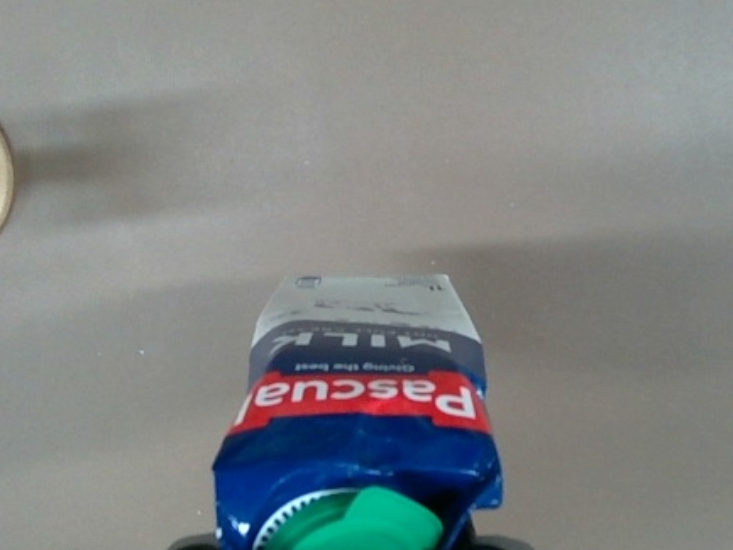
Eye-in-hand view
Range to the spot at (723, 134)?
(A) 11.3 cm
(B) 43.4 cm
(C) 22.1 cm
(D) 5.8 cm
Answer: B
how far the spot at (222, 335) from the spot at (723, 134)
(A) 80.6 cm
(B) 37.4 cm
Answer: B
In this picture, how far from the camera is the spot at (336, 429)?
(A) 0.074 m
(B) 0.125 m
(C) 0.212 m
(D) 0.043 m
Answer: B
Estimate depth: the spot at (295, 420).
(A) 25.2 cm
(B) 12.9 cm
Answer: B
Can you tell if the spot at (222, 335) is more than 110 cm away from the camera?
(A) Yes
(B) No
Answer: B
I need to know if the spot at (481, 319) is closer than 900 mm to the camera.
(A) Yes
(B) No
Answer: A
